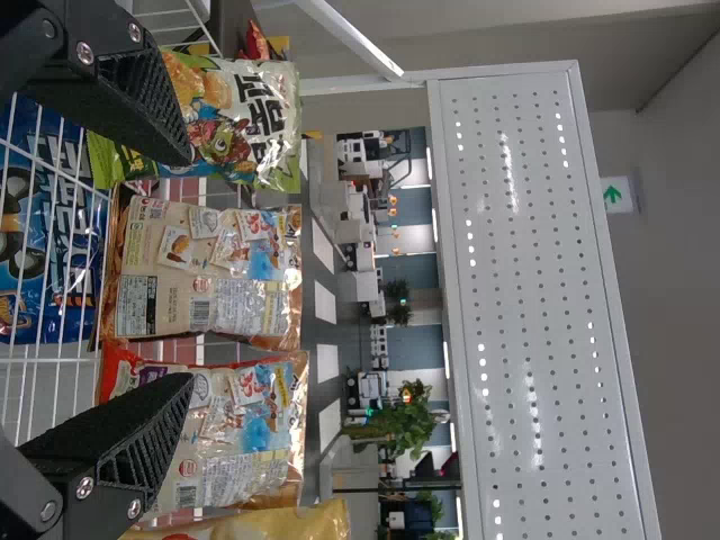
| range delta the spot at pixel (x=529, y=17) minus the spot at pixel (x=475, y=327) | 135.7 centimetres |
| the spot at pixel (x=627, y=437) to the spot at pixel (x=57, y=151) dist | 66.3 centimetres |
| the spot at pixel (x=627, y=437) depth (from camera) | 46.6 centimetres |
